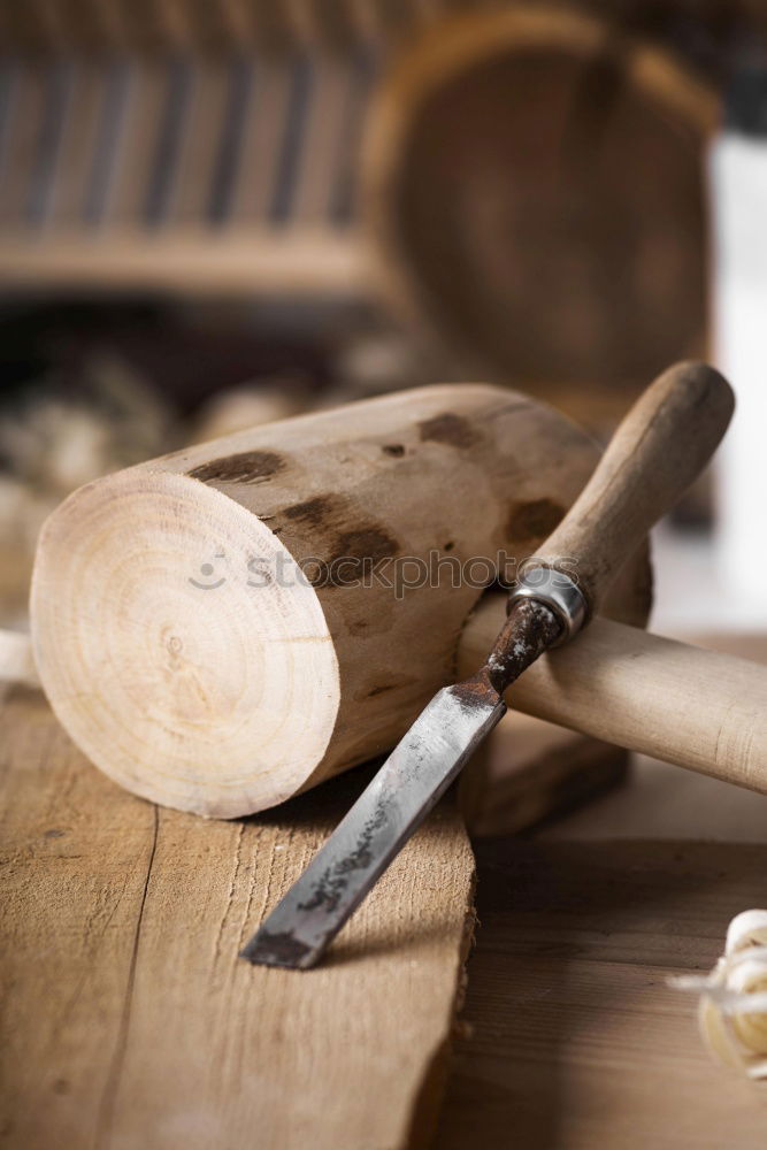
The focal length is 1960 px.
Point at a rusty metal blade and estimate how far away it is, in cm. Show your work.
Position in the image: (377, 826)
Edges: (269, 964), (488, 683)
Apparent size = √((488 − 269)² + (964 − 683)²) = 356 px
Physical size ≈ 9.8 cm
Depth = focal length × physical size / apparent size = 1960 × 9.8 / 356 = 54.0 cm
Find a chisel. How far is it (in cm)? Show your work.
Position in the image: (522, 639)
Edges: (274, 961), (715, 373)
Apparent size = √((715 − 274)² + (961 − 373)²) = 735 px
Physical size ≈ 21.6 cm
Depth = focal length × physical size / apparent size = 1960 × 21.6 / 735 = 57.6 cm
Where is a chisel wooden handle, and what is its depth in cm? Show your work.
Position in the image: (641, 475)
Edges: (569, 574), (714, 372)
Apparent size = √((714 − 569)² + (574 − 372)²) = 249 px
Physical size ≈ 7.9 cm
Depth = focal length × physical size / apparent size = 1960 × 7.9 / 249 = 62.2 cm
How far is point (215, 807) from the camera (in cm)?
60.7
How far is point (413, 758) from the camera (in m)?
0.55
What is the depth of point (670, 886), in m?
0.61
